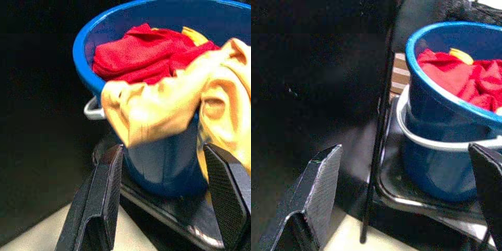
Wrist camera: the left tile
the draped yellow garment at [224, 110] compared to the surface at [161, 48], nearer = the draped yellow garment at [224, 110]
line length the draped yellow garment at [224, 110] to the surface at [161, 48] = 21 centimeters
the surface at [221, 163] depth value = 9 centimeters
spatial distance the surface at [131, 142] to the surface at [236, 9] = 32 centimeters
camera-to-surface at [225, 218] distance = 8 centimeters
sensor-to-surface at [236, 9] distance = 35 centimeters
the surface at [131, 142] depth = 19 centimeters
